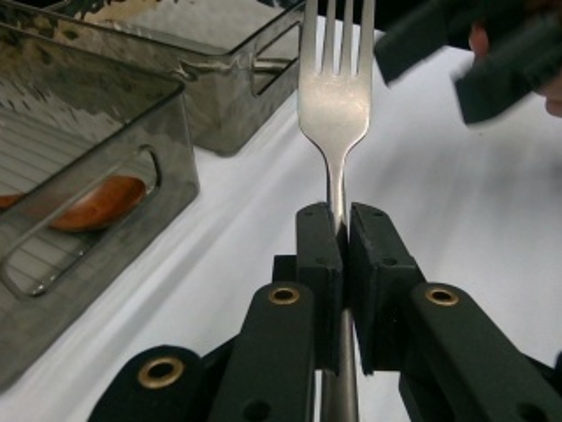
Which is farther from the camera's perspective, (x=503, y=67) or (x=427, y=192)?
(x=427, y=192)

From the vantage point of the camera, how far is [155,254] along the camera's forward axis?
0.726 ft

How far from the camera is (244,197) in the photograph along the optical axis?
0.25m

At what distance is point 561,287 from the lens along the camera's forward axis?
20.8 cm

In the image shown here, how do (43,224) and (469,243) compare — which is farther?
(469,243)

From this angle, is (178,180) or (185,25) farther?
(185,25)

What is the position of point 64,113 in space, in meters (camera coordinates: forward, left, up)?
(0.280, 0.153, 0.069)

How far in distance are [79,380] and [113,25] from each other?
15.66 inches

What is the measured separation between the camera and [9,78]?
0.930 feet

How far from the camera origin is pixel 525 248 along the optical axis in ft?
0.74

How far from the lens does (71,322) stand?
0.19 m

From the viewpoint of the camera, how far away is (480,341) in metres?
0.05

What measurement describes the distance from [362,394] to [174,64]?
21.4cm

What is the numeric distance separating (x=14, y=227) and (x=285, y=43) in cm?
23.7

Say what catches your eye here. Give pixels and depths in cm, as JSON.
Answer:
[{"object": "metal fork", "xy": [336, 97], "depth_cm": 13.0}]

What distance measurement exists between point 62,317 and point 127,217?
5.5cm

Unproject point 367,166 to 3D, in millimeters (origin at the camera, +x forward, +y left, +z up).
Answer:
(275, -64, 33)

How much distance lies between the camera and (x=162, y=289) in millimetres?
206
